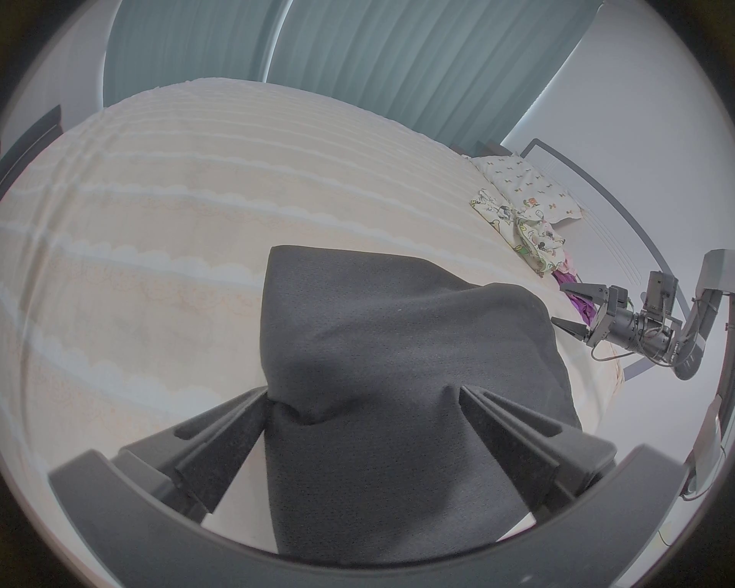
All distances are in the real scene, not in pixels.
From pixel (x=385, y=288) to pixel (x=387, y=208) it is 0.133 m.
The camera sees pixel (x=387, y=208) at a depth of 0.227 m.
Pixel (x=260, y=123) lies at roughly 0.253 m from the camera.
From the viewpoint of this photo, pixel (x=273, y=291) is 0.112 m away.
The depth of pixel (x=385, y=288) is 0.139 m.
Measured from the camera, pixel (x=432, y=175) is 0.415 m away.
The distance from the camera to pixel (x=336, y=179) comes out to 0.219 m.
